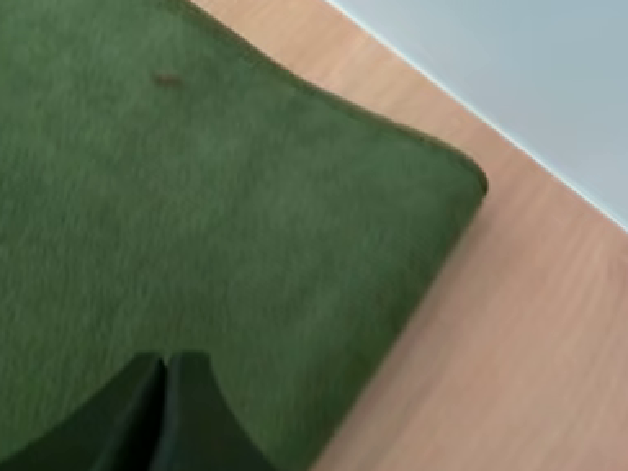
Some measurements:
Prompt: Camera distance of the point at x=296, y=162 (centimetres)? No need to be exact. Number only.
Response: 23

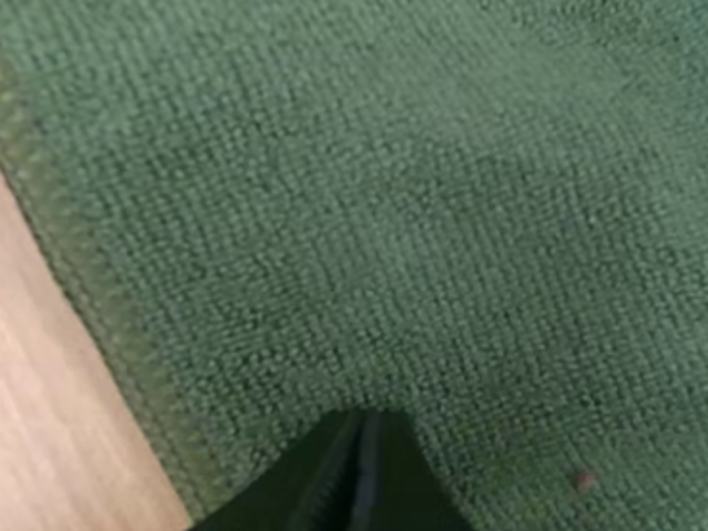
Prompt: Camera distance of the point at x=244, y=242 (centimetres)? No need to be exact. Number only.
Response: 12

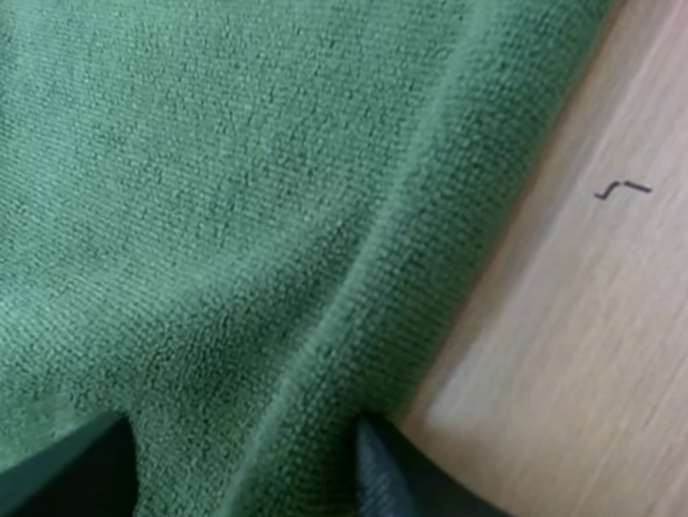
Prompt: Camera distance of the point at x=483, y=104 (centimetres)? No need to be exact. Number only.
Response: 12

